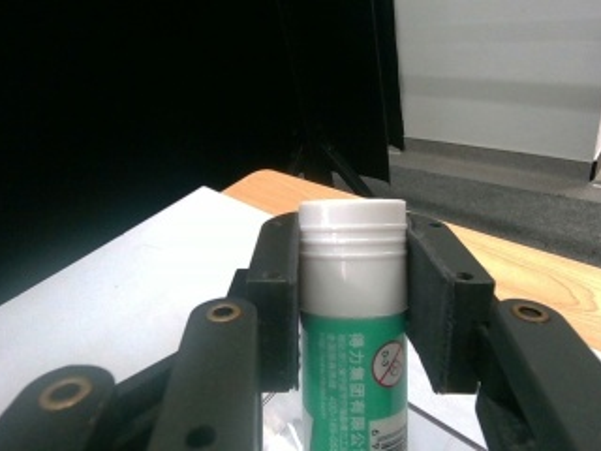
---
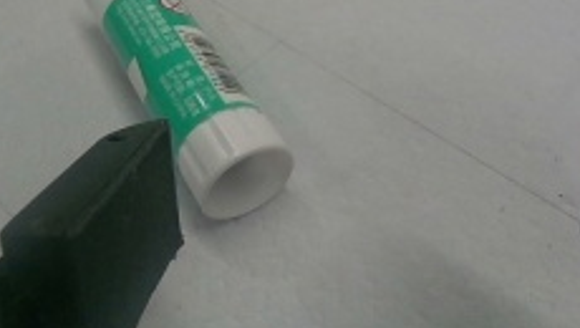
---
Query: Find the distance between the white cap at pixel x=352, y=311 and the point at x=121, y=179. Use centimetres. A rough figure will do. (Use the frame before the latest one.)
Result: 95 centimeters
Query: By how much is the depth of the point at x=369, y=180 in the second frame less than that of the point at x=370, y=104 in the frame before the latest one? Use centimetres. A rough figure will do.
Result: 121 centimeters
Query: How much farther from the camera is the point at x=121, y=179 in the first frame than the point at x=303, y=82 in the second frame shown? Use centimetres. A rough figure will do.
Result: 76 centimeters
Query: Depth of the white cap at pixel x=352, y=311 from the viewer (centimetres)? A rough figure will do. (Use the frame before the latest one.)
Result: 9 centimeters
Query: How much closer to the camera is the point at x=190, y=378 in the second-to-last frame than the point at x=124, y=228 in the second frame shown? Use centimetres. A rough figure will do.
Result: 2 centimeters
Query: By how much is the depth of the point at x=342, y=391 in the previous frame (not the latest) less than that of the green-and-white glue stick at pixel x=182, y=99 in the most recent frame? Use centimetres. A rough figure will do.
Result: 5 centimeters
